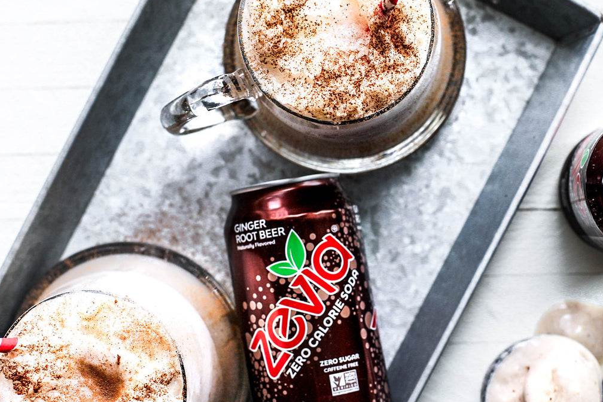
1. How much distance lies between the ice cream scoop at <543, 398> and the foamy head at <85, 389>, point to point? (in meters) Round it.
0.20
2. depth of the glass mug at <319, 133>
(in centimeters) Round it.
46
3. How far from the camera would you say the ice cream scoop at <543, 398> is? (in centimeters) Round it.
47
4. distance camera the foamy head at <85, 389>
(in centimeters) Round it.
42
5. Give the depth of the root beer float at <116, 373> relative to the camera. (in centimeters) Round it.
42
